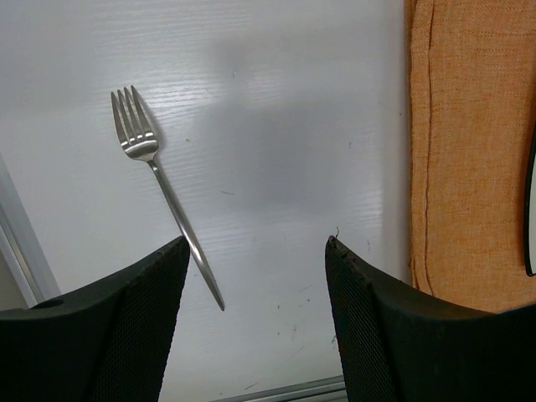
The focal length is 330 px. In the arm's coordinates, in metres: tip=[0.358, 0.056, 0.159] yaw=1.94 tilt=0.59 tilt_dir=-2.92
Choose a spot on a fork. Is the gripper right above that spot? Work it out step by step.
Fork: at (138, 141)
Going straight down, the gripper lands at: (245, 173)
Error right in the picture: about -0.085 m
Error up in the picture: about 0.029 m
Picture right, in the arm's axes = (cos(yaw), sin(yaw)) = (cos(1.94), sin(1.94)) = (-0.361, 0.933)
Picture up, in the arm's axes = (-sin(yaw), cos(yaw)) = (-0.933, -0.361)
Move = error right * picture right + error up * picture up = -0.085 * (-0.361, 0.933) + 0.029 * (-0.933, -0.361) = (0.004, -0.090) m
New position = tip + move = (0.358, 0.056) + (0.004, -0.090) = (0.362, -0.034) m
Length of the move = sqrt(0.004^2 + (-0.090)^2) = 0.090 m
Lined up (within 0.02 m)? 0.090 >= 0.02, so no
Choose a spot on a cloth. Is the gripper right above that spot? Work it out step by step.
Cloth: at (471, 49)
Going straight down, the gripper lands at: (245, 173)
Error right in the picture: about 0.181 m
Error up in the picture: about 0.103 m
Picture right, in the arm's axes = (cos(yaw), sin(yaw)) = (cos(1.94), sin(1.94)) = (-0.361, 0.933)
Picture up, in the arm's axes = (-sin(yaw), cos(yaw)) = (-0.933, -0.361)
Move = error right * picture right + error up * picture up = 0.181 * (-0.361, 0.933) + 0.103 * (-0.933, -0.361) = (-0.161, 0.132) m
New position = tip + move = (0.358, 0.056) + (-0.161, 0.132) = (0.197, 0.188) m
Length of the move = sqrt((-0.161)^2 + 0.132^2) = 0.208 m
Lined up (within 0.02 m)? 0.208 >= 0.02, so no
